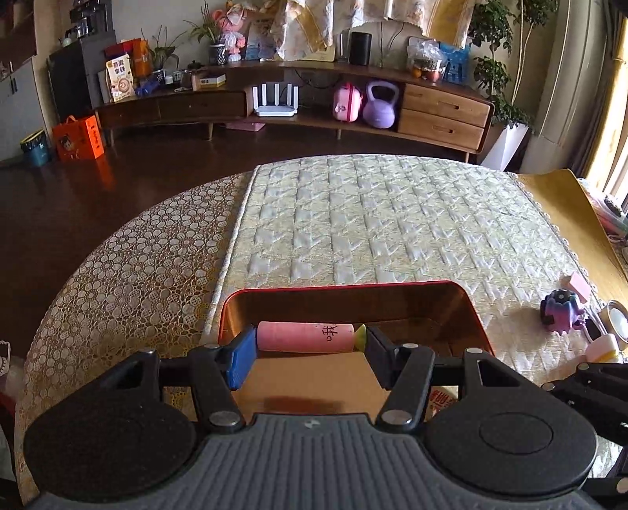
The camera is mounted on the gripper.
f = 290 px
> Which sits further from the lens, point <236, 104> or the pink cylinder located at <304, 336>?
Point <236, 104>.
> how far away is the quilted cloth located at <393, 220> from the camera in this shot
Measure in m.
0.365m.
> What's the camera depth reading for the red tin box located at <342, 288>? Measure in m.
0.205m.
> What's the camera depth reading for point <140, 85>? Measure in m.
1.483m.
